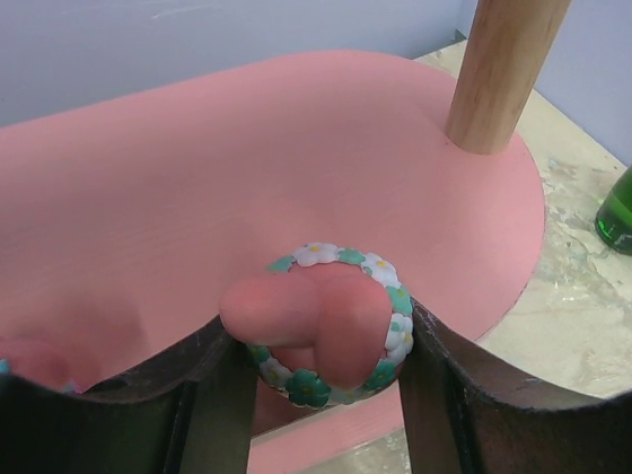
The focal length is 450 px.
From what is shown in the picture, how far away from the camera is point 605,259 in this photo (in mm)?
382

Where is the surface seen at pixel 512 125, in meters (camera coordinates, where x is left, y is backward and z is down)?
(-0.085, -0.188, -0.048)

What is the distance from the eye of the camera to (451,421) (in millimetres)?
76

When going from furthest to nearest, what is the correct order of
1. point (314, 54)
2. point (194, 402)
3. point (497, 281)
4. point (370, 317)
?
point (314, 54) > point (497, 281) > point (370, 317) > point (194, 402)

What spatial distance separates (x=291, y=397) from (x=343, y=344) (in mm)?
22

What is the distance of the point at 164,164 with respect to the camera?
0.204 metres

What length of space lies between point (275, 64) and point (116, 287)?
0.463ft

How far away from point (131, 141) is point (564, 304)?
0.346 meters

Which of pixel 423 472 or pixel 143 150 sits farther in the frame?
pixel 143 150

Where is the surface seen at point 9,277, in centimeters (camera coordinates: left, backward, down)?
(11.9, -17.5, 1.6)

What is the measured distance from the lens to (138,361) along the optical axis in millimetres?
154

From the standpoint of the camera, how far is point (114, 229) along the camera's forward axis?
186 millimetres

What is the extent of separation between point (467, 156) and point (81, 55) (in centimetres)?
36.3

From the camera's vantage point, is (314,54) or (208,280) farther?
(314,54)

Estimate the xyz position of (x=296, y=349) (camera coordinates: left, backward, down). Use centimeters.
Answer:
(0.4, -10.0, 2.5)

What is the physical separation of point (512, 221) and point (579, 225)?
0.277m

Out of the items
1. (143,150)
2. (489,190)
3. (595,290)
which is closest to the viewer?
(489,190)

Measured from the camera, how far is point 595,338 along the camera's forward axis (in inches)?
13.55

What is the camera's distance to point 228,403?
0.315 feet

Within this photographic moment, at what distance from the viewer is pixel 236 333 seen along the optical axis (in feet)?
0.314

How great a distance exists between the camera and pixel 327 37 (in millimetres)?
506

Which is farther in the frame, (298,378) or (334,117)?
(334,117)

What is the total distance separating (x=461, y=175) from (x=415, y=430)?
0.120 m
